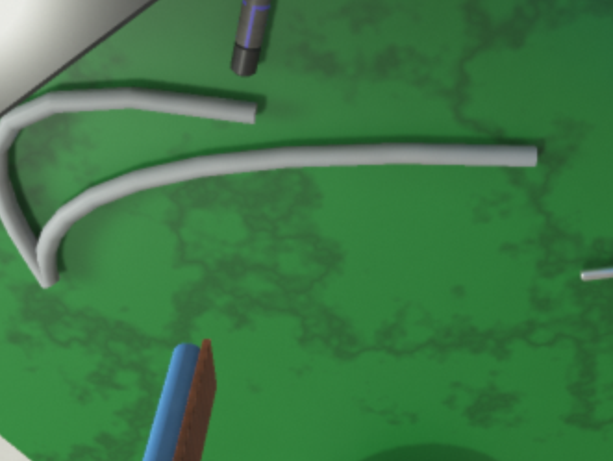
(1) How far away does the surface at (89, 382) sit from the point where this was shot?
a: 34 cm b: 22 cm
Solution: a
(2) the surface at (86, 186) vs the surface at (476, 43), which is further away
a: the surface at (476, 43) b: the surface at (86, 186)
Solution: b
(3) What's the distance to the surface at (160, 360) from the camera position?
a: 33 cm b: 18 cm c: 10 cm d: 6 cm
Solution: a
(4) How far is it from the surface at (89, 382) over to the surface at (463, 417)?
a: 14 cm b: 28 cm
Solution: a
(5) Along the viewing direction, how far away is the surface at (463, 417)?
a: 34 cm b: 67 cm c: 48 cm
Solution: a
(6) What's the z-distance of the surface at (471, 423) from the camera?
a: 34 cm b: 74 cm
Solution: a
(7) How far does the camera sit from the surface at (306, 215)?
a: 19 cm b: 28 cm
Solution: b
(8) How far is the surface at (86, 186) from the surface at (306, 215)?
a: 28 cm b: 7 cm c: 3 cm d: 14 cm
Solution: b
